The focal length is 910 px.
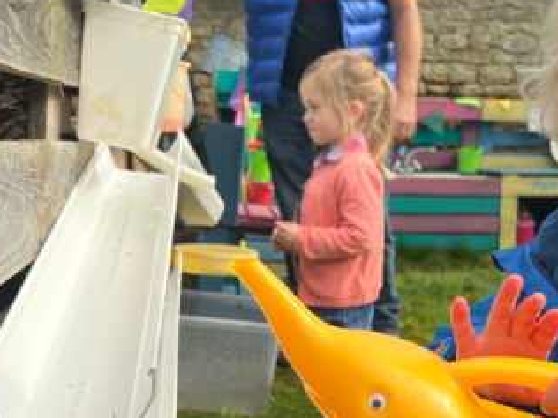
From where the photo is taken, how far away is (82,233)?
210 centimetres

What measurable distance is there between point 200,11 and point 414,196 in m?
2.61

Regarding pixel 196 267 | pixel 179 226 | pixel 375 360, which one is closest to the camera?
pixel 375 360

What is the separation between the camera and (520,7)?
348 inches

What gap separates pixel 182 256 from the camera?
287 centimetres

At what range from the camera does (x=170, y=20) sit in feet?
7.17

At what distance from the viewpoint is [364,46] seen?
3.42m

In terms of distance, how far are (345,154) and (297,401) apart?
3.73 feet

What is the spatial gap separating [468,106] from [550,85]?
22.4ft

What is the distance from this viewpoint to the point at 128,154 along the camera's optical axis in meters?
3.61

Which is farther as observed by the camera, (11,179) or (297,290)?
(297,290)

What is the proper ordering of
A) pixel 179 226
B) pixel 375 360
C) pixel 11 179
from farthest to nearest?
1. pixel 179 226
2. pixel 11 179
3. pixel 375 360

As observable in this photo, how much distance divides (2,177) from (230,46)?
17.3 feet

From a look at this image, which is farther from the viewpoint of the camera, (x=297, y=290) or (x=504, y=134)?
(x=504, y=134)

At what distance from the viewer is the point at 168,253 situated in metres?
1.98

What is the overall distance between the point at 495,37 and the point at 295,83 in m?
5.82

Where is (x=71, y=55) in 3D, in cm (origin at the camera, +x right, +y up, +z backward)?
(-49, 36, -220)

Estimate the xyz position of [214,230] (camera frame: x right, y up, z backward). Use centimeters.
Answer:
(-32, -11, -450)

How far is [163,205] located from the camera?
7.59ft

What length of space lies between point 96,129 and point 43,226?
476 mm

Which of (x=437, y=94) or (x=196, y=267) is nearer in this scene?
(x=196, y=267)

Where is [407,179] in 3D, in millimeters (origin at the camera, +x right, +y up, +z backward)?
(1041, 242, -7355)

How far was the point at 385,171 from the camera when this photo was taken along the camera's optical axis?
3164 mm
